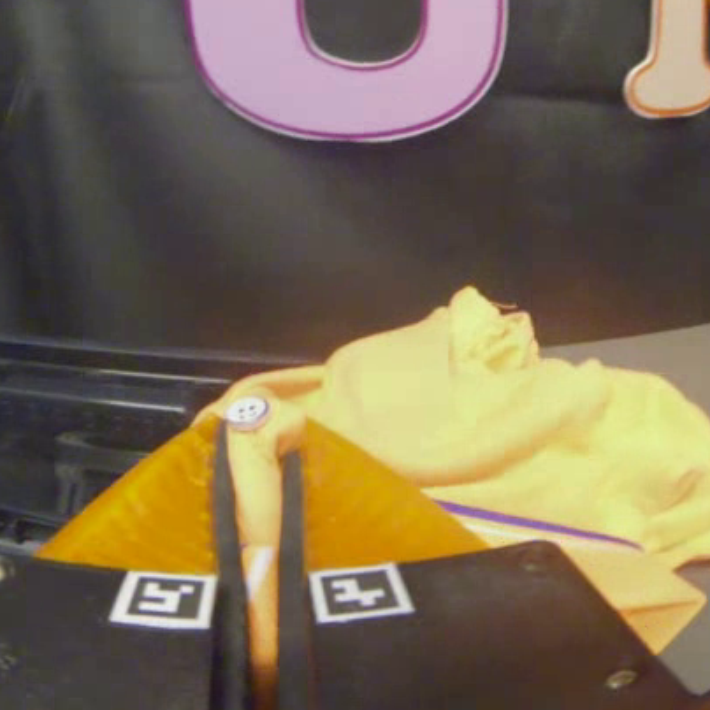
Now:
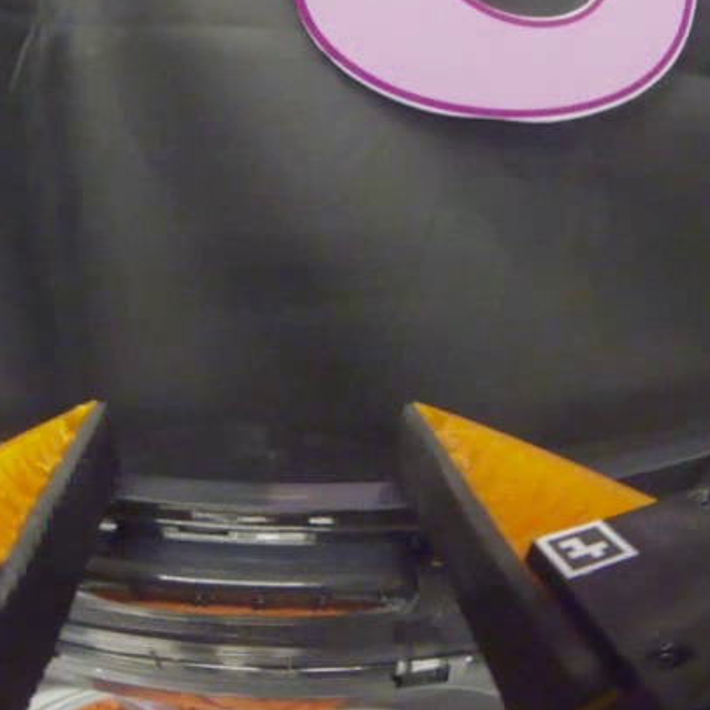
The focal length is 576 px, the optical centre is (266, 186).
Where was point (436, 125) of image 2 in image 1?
[305, 148]
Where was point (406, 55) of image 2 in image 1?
[277, 97]
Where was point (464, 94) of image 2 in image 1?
[321, 123]
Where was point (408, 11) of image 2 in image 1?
[274, 65]
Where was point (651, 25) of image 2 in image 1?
[464, 61]
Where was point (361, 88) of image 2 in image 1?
[248, 123]
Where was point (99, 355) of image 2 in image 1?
[82, 324]
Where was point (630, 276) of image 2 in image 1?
[479, 259]
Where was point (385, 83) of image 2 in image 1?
[265, 119]
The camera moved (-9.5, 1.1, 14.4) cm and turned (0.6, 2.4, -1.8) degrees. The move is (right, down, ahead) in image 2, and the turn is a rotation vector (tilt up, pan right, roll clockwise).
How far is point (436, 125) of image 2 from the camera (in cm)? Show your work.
Same point in image 1: (305, 148)
Lens distortion: too large to triangulate
Estimated depth ≈ 34.8 cm
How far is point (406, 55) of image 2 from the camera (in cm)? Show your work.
Same point in image 1: (277, 97)
Lens distortion: too large to triangulate
Estimated depth ≈ 33.5 cm
